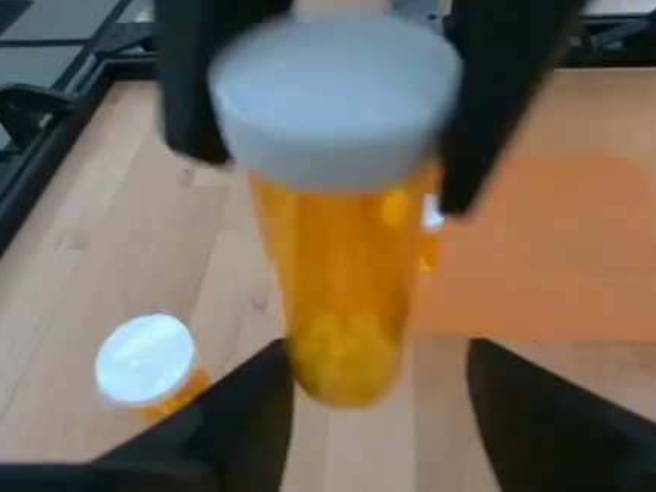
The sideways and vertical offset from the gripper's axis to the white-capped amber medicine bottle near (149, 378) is 9.4 centimeters to the left and 6.0 centimeters down.
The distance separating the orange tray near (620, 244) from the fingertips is 28.2 centimeters.
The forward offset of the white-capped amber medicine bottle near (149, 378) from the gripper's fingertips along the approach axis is 9.1 centimeters.
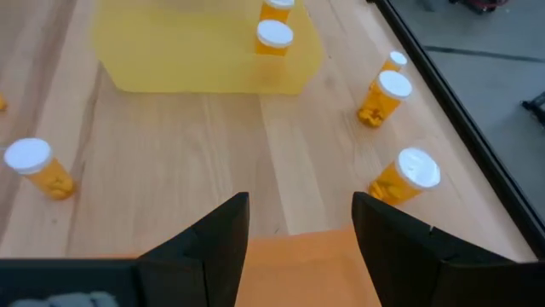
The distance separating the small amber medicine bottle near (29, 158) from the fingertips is 20.4 centimeters.
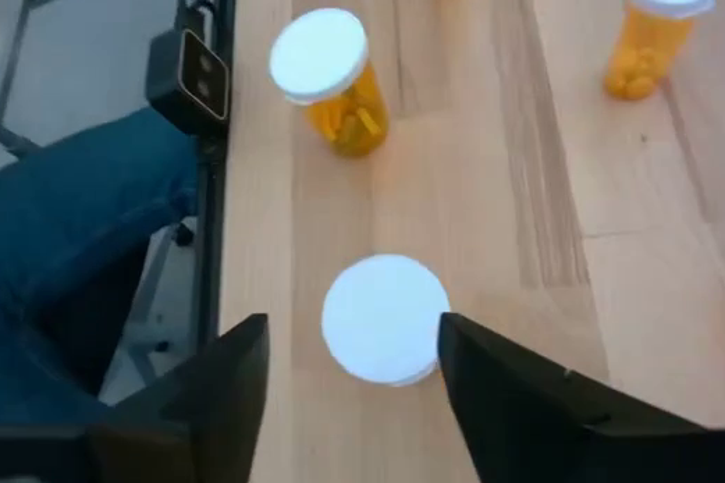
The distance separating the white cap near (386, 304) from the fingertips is 5.0 centimeters.
